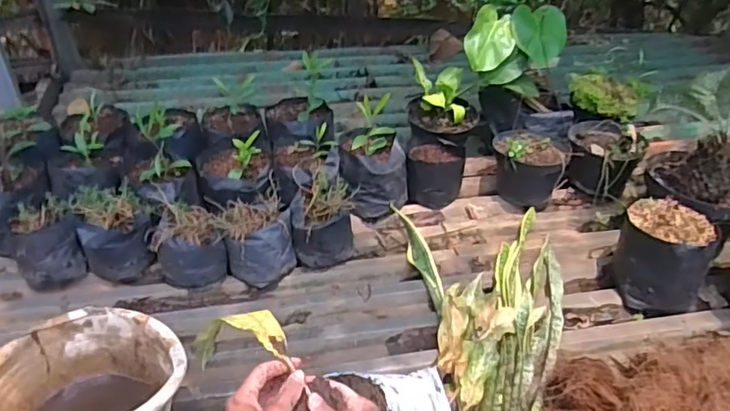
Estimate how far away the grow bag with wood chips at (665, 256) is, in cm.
106.7
